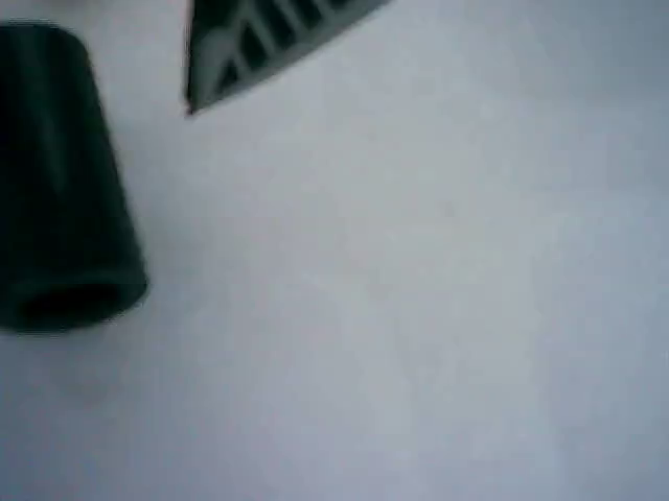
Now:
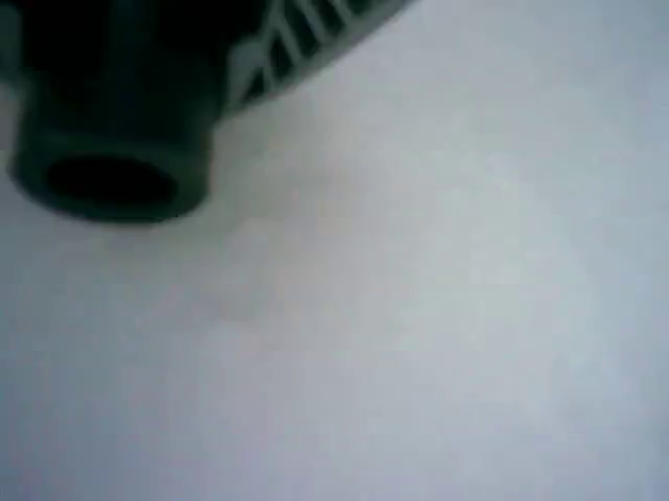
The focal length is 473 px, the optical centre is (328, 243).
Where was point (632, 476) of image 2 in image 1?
[570, 466]
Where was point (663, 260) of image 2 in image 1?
[618, 290]
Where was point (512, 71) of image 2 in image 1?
[534, 127]
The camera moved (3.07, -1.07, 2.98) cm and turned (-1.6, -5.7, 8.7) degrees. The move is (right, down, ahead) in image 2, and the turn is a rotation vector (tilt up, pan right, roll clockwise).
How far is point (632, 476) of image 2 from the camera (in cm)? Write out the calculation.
In image 1: (570, 466)
Lens distortion: small
Without the rotation = (570, 466) rotated by (1.6, 5.7, -8.7) degrees = (662, 419)
Disparity in y = 419 - 476 = -57 px
Pixels from centre = 419 - 243 = 176 px
Depth = (focal length * move down - pixels from centre * move ahead) / disparity = (473 * (-1.07) - 176 * 2.98) / (-57) = (-506.11 - 524.48) / (-57) = -1030.59 / (-57) = 18.1 cm
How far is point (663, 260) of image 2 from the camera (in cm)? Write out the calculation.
In image 1: (618, 290)
Lens distortion: small
Without the rotation = (618, 290) rotated by (1.6, 5.7, -8.7) degrees = (690, 228)
Disparity in y = 228 - 260 = -32 px
Pixels from centre = 228 - 243 = -15 px
Depth = (focal length * move down - pixels from centre * move ahead) / disparity = (473 * (-1.07) - (-15) * 2.98) / (-32) = (-506.11 - (-44.7)) / (-32) = -461.41 / (-32) = 14.4 cm
